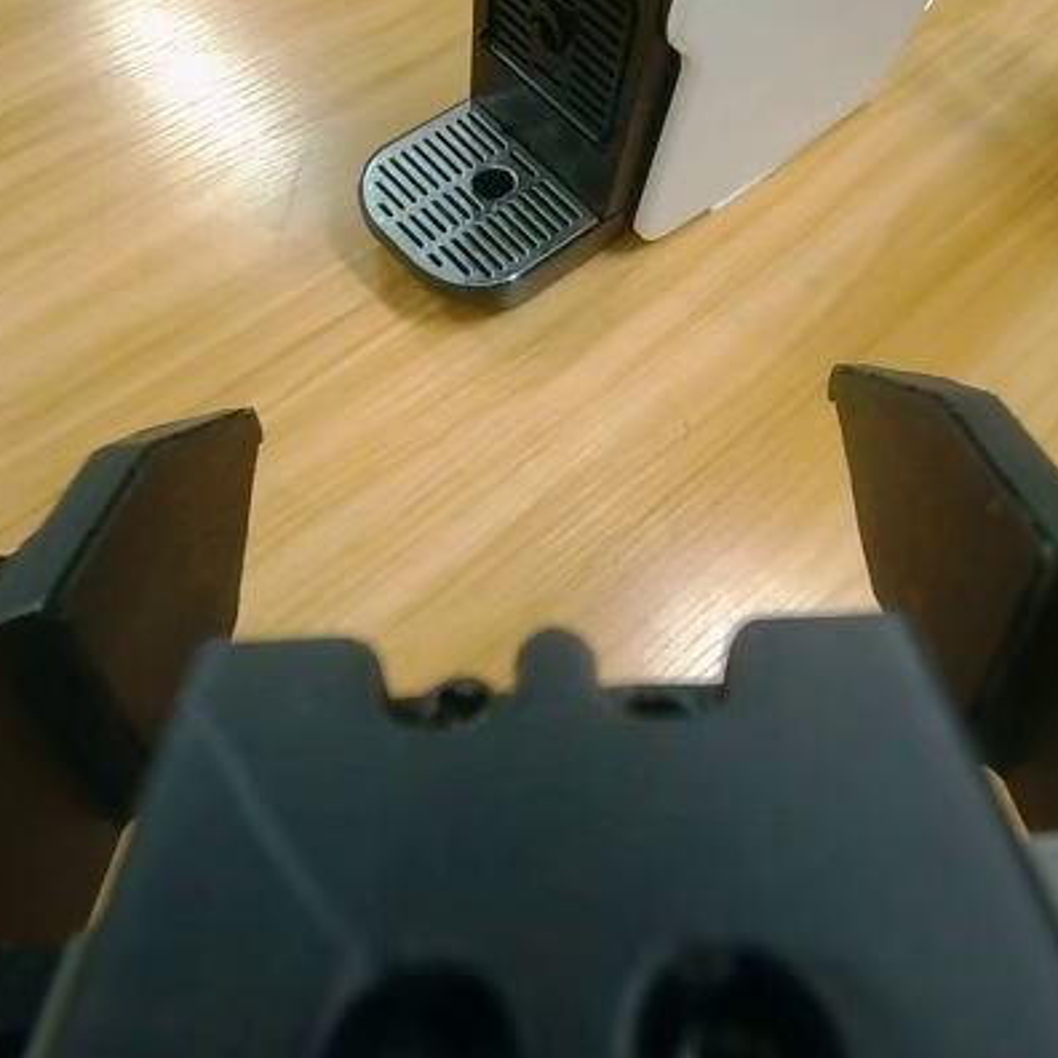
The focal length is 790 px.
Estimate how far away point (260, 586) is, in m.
0.27
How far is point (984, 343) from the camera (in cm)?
35.3
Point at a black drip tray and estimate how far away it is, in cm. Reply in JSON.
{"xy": [458, 199], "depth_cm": 32.0}
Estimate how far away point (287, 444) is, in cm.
29.4
